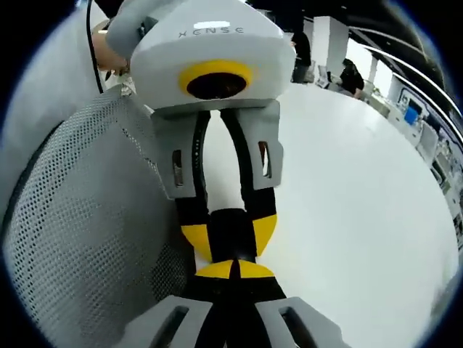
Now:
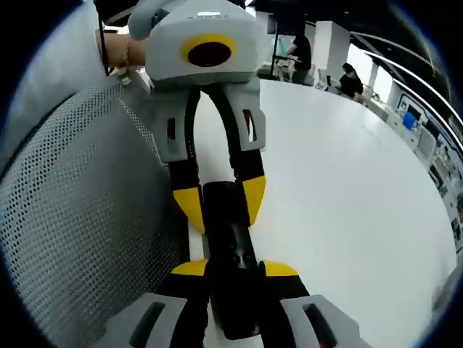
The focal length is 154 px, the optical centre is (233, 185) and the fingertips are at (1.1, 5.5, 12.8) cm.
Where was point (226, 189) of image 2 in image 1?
[235, 219]
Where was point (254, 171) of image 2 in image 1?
[265, 210]
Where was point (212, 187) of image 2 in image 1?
[221, 214]
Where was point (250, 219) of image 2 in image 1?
[258, 248]
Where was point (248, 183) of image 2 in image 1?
[258, 222]
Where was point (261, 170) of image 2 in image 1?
[274, 208]
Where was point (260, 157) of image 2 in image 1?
[274, 193]
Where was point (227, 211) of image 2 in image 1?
[235, 239]
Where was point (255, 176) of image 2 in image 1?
[266, 215]
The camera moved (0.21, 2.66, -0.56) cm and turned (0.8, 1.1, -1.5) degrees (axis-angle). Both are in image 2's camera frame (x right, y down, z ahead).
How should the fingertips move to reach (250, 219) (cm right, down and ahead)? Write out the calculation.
In image 1: (258, 248)
Lens distortion: too large to triangulate
Estimated depth ~ 14.7 cm
Right of the camera = (x - centre x) * depth / focal length = (250 - 233) * 14.7 / 154 = 1.6 cm
Down from the camera = (y - centre y) * depth / focal length = (219 - 185) * 14.7 / 154 = 3.2 cm
Offset = (right, down, depth) - fingertips = (1.6, 3.2, 14.7) - (1.1, 5.5, 12.8) = (0.5, -2.3, 1.9) cm
Between the fingers? no
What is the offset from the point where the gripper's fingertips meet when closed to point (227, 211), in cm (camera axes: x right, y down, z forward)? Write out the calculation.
In image 1: (235, 239)
Lens distortion: too large to triangulate
Estimated depth ~ 14.7 cm
Right of the camera = (x - centre x) * depth / focal length = (227 - 233) * 14.7 / 154 = -0.6 cm
Down from the camera = (y - centre y) * depth / focal length = (211 - 185) * 14.7 / 154 = 2.5 cm
Offset = (right, down, depth) - fingertips = (-0.6, 2.5, 14.7) - (1.1, 5.5, 12.8) = (-1.7, -3.0, 1.9) cm
Between the fingers? no
